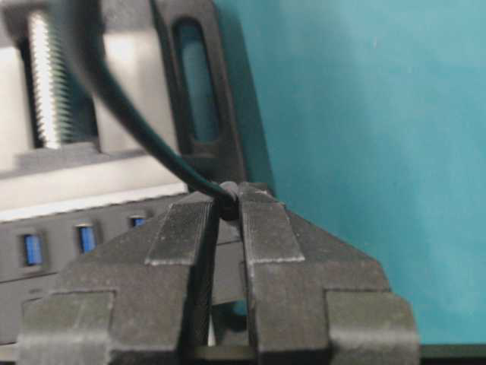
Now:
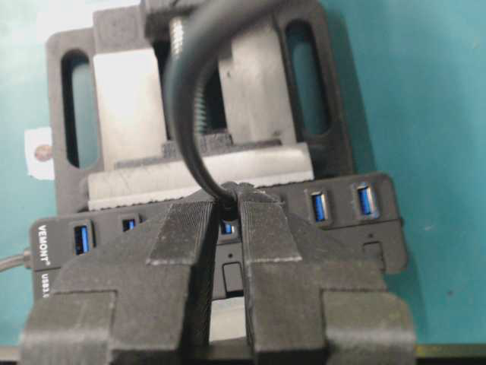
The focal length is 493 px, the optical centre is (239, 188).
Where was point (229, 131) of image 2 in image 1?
[100, 140]
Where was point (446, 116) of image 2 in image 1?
[346, 120]
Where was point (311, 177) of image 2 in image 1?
[184, 190]
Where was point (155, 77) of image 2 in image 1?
[15, 78]
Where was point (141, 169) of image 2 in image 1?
out of view
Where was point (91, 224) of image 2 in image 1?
out of view
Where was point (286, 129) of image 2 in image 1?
[167, 136]
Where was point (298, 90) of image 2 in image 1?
[188, 93]
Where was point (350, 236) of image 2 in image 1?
[228, 254]
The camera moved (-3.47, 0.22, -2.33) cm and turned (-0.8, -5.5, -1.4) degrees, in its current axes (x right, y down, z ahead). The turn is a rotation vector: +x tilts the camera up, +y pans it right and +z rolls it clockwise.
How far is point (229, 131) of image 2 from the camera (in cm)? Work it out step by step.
Same point in image 1: (100, 140)
Lens distortion: small
With the camera's turn undone = (100, 140) rotated by (0.8, 5.5, 1.4) degrees = (151, 131)
Parallax in x = 151 - 229 = -78 px
Pixels from centre = 151 - 239 = -88 px
Depth = (focal length * move right - pixels from centre * move ahead) / parallax = (493 * (-3.47) - (-88) * (-2.33)) / (-78) = (-1710.71 - 205.04) / (-78) = -1915.75 / (-78) = 24.6 cm
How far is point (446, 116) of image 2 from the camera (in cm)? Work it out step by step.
Same point in image 1: (346, 120)
Lens distortion: small
With the camera's turn undone = (346, 120) rotated by (0.8, 5.5, 1.4) degrees = (399, 114)
Parallax in x = 399 - 446 = -47 px
Pixels from centre = 399 - 239 = 160 px
Depth = (focal length * move right - pixels from centre * move ahead) / parallax = (493 * (-3.47) - 160 * (-2.33)) / (-47) = (-1710.71 - (-372.8)) / (-47) = -1337.91 / (-47) = 28.5 cm
